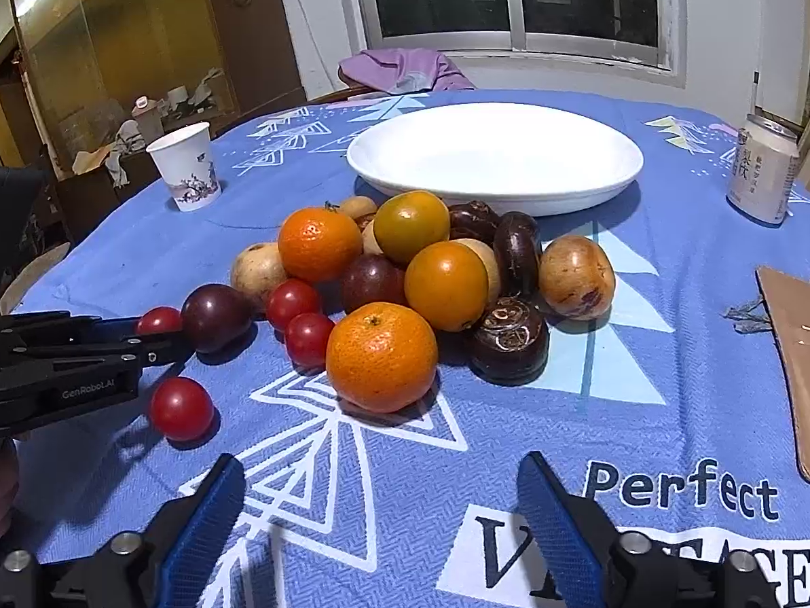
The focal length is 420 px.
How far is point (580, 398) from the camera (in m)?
0.17
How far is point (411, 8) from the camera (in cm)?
116.9
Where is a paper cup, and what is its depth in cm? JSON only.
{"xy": [182, 152], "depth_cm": 35.4}
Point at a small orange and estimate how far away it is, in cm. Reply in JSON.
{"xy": [381, 348], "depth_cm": 16.0}
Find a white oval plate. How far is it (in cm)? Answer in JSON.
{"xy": [510, 155], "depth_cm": 35.6}
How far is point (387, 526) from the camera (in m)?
0.14
